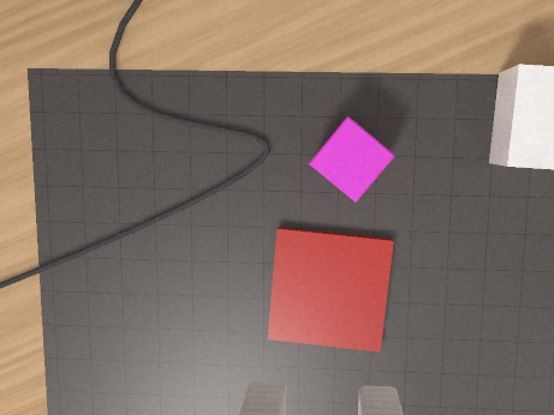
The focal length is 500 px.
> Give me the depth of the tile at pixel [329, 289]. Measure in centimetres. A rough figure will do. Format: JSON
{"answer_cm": 35}
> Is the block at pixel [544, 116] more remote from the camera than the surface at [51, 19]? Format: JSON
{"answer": false}
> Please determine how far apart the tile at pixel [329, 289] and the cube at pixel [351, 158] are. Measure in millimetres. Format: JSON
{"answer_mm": 101}
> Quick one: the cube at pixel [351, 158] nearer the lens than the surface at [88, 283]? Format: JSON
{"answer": true}
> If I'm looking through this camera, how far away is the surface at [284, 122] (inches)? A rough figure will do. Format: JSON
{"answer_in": 14}
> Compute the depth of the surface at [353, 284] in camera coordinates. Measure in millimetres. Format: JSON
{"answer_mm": 351}
